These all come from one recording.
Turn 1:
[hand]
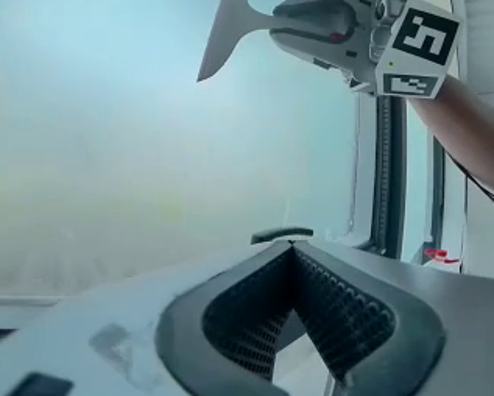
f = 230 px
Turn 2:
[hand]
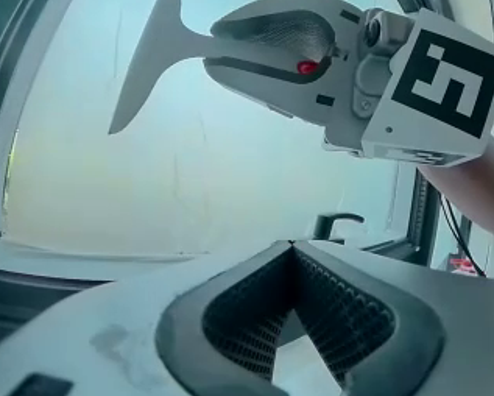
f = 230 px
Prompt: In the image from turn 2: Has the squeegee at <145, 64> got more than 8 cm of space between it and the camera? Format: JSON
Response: {"answer": true}

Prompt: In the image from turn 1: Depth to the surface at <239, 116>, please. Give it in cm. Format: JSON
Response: {"answer_cm": 31.8}

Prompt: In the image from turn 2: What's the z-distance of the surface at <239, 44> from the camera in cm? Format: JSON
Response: {"answer_cm": 15.5}

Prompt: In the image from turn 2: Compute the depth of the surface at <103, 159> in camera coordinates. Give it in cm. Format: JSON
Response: {"answer_cm": 20.7}

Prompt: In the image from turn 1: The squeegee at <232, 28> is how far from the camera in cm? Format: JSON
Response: {"answer_cm": 22.0}

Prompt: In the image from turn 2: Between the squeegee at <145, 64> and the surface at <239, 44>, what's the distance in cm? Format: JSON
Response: {"answer_cm": 7.8}

